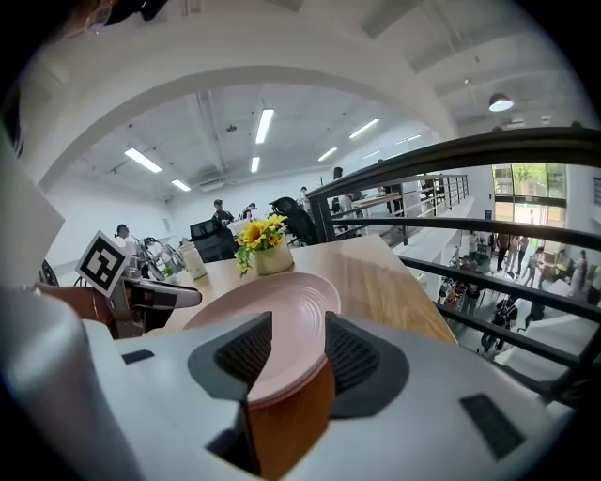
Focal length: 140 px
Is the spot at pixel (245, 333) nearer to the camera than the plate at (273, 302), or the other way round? spot at pixel (245, 333)
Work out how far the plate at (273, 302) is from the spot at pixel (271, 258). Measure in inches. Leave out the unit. 6.5
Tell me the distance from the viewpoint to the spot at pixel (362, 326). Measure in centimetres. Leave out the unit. 7.7
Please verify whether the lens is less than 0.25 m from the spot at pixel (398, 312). yep
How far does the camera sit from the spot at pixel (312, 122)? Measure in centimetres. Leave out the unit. 344.1
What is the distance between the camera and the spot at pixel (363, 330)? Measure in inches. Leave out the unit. 2.8
